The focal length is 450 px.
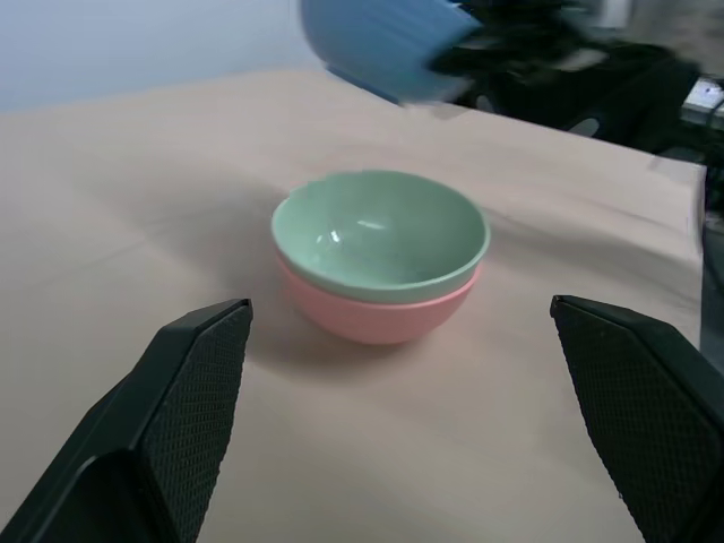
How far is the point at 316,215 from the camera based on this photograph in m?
0.314

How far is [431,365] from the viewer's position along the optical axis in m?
0.271

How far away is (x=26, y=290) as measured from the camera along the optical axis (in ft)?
0.987

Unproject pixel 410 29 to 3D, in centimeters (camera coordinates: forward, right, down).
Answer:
(26.7, 2.9, -14.7)

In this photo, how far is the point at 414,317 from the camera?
24.1 centimetres

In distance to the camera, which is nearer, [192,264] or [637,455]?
[637,455]

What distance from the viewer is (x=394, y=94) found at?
31.2 centimetres

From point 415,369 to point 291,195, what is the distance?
0.446 ft

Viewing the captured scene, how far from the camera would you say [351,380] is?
0.256 meters

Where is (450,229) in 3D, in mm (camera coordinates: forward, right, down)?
(306, 61, -30)

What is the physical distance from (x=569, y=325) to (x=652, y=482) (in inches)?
1.31

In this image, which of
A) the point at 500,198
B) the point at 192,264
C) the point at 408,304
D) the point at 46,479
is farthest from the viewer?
the point at 500,198

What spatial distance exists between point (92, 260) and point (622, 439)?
1.181ft

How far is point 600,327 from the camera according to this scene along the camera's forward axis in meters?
0.082

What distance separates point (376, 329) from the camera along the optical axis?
0.808 feet

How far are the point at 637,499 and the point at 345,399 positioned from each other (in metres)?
0.186

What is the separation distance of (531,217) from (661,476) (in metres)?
0.423

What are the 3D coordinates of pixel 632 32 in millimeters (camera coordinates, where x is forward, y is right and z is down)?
(287, 177, -158)

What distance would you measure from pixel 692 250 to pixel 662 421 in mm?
468

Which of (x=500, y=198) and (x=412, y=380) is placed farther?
(x=500, y=198)

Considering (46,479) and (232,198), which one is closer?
(46,479)

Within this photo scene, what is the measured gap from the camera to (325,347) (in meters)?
0.274

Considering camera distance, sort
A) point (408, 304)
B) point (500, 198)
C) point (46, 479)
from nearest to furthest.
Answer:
point (46, 479) → point (408, 304) → point (500, 198)
